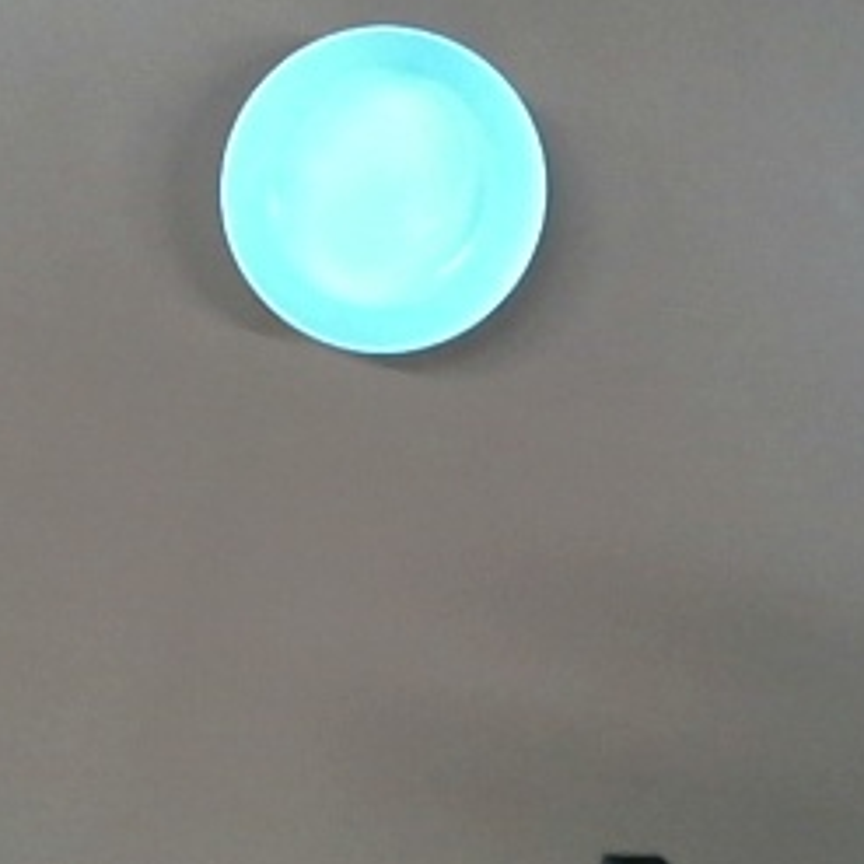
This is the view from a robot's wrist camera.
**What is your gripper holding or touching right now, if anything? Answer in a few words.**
Nothing that can be seen

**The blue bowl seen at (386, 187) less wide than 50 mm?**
no

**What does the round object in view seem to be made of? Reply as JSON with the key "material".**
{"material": "plastic or ceramic"}

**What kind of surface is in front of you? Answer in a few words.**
A plain, smooth grey-brown surface

